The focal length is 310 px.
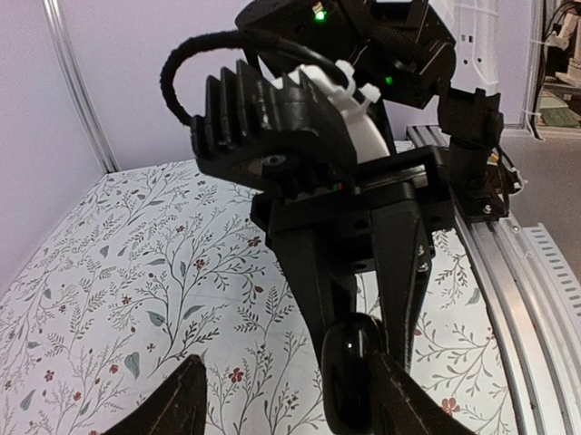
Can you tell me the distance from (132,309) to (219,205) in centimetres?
21.1

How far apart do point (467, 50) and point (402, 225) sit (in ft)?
1.00

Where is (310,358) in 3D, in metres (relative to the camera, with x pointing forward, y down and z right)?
(0.254, 0.129, 0.020)

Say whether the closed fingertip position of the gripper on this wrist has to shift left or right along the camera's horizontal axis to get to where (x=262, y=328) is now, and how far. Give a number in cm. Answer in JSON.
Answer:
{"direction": "left", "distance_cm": 2.5}

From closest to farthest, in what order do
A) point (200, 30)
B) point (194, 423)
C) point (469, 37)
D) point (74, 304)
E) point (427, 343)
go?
point (194, 423)
point (427, 343)
point (469, 37)
point (74, 304)
point (200, 30)

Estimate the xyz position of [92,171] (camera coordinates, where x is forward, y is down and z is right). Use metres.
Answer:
(0.664, -0.104, -0.488)

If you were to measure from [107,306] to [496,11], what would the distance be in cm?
59.0

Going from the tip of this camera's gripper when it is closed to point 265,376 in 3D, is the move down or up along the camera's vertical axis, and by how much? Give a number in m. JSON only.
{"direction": "down", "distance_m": 0.091}

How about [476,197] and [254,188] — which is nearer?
[254,188]

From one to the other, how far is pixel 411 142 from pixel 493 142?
22.9 centimetres

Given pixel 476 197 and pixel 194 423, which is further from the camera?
pixel 476 197

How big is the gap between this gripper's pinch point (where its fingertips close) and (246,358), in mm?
193

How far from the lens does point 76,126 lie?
0.61 metres

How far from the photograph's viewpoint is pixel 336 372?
0.333ft

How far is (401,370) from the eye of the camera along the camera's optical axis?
0.257 feet

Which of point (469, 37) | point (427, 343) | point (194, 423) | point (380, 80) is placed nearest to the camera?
point (194, 423)

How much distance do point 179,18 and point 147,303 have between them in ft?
1.71

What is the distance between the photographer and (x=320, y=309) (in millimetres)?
126

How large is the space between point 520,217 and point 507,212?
23 millimetres

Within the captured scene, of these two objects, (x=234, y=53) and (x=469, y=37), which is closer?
(x=469, y=37)

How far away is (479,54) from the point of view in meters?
0.28

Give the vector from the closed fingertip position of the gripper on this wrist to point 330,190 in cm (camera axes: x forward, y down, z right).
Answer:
(4.4, -6.2, 1.9)

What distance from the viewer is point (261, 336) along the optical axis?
0.919 ft

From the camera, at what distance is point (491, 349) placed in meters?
0.22

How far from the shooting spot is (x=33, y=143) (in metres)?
0.48

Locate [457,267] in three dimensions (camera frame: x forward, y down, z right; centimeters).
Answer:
(30.2, 6.0, 18.5)

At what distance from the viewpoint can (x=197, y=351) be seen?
0.28 m
